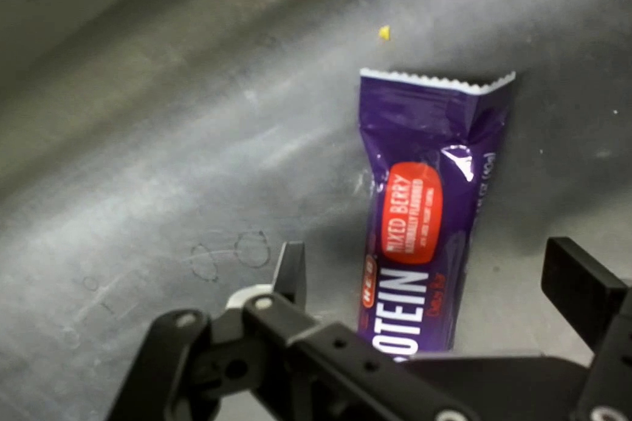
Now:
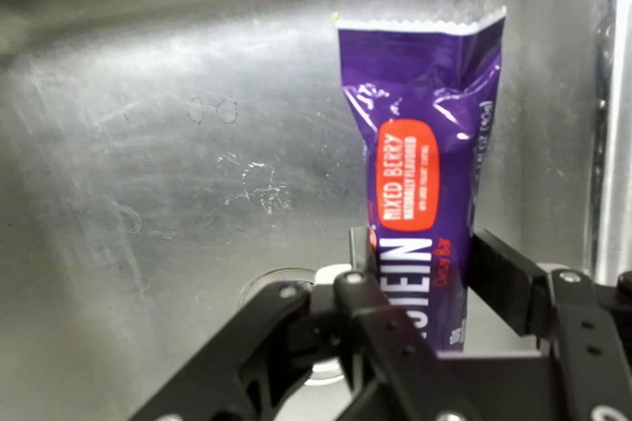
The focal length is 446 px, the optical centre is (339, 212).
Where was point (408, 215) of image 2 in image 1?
moved
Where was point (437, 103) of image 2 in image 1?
moved
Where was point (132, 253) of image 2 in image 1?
out of view
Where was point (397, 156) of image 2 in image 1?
moved
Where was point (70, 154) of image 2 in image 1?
[49, 381]
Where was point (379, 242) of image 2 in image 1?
moved
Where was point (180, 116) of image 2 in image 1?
[184, 281]
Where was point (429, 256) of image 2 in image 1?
moved
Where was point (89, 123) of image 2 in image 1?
[57, 332]
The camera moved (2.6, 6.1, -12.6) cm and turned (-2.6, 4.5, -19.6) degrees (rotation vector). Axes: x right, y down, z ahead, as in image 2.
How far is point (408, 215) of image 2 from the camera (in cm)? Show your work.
Match in image 1: it moved, so can't triangulate
Depth ≈ 14.5 cm
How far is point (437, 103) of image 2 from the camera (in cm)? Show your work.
Match in image 1: it moved, so can't triangulate
Depth ≈ 13.1 cm
